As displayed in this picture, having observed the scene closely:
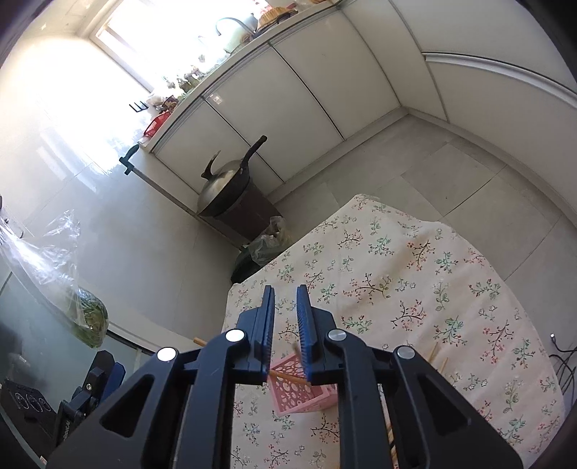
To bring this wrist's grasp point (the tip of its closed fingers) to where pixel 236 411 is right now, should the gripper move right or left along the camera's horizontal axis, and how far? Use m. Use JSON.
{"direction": "left", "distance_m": 0.102}

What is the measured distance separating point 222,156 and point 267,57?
546 millimetres

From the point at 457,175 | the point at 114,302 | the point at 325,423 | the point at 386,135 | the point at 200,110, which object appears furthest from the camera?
the point at 386,135

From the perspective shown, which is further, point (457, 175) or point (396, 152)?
point (396, 152)

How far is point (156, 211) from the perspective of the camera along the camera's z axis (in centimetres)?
82.4

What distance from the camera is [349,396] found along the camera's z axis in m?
0.050

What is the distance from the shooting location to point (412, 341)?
0.829 ft

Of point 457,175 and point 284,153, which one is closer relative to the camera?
point 457,175

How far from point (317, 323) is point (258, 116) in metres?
1.061

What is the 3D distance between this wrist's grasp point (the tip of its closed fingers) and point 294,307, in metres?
0.313

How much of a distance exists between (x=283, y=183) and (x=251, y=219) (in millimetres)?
338

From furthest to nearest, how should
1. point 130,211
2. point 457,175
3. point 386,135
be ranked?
point 386,135 > point 130,211 > point 457,175

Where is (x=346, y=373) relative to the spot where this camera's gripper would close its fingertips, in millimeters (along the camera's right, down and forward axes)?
(18, 6, -70)

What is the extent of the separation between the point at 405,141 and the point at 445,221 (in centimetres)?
53.8

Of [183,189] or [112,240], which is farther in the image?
[183,189]

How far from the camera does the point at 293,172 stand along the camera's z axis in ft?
3.843

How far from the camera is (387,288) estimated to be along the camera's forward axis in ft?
1.083

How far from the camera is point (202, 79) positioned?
3.957ft

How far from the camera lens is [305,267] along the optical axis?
0.473m

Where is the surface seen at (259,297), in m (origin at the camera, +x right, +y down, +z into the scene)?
(-0.059, 0.136, 0.500)

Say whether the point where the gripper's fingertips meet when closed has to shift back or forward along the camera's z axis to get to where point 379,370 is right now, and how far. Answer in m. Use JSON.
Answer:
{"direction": "back", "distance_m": 0.065}

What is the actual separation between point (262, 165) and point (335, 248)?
0.806 metres

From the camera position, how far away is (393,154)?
2.977 feet

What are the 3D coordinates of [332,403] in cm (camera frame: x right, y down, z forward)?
(6.9, 24.0, 25.2)

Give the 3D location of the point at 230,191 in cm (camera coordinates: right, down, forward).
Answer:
(-21.8, -19.1, 86.7)

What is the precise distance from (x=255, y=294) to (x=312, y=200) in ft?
2.317

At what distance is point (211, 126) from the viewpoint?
0.938 m
